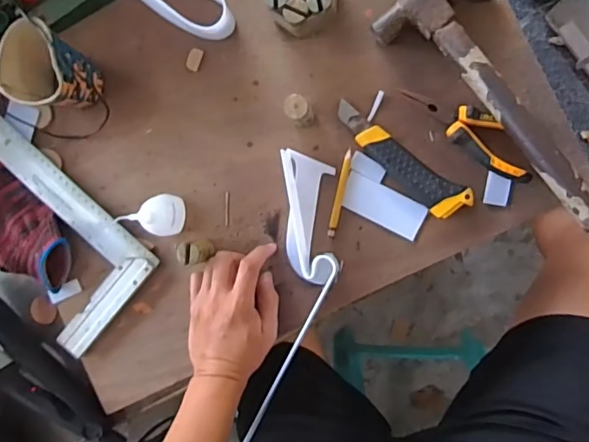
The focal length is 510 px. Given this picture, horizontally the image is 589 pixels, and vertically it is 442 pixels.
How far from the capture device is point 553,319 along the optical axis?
1.895 ft

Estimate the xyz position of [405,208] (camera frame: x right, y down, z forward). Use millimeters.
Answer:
(119, -13, 540)

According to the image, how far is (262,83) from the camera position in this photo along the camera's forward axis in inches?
22.14

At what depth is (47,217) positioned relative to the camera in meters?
0.591

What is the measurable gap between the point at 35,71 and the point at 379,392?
1.060 m

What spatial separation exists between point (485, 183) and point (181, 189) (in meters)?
0.329

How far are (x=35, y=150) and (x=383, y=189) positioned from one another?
39.7cm

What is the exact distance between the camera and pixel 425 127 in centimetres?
53.7

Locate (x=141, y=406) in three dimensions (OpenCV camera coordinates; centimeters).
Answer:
(-18.0, 21.9, 60.5)

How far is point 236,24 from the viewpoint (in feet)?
1.858

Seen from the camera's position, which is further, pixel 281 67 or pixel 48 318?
pixel 48 318

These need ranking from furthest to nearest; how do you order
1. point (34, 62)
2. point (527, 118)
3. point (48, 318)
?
point (48, 318)
point (34, 62)
point (527, 118)

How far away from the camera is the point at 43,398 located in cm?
60.7

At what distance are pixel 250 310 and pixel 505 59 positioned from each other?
0.364m

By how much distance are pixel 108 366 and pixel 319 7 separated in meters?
0.457

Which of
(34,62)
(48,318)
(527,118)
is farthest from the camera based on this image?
(48,318)

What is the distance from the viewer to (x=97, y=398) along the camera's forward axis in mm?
594

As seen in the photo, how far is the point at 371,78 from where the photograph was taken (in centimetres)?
54.0

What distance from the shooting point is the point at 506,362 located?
59.3 centimetres

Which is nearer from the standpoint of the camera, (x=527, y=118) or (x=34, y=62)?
(x=527, y=118)

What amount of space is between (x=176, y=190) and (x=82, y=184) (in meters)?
0.110

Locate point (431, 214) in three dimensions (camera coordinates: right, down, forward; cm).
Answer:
(14.5, -0.7, 53.3)
